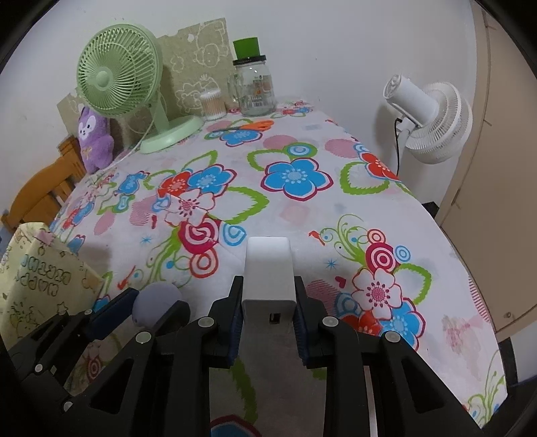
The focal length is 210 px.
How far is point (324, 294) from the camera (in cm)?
13.7
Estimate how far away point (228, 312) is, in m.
0.085
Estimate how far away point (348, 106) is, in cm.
53.8
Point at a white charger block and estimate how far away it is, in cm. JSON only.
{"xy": [269, 296], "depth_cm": 9.1}
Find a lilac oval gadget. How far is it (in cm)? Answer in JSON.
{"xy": [157, 298], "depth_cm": 13.1}
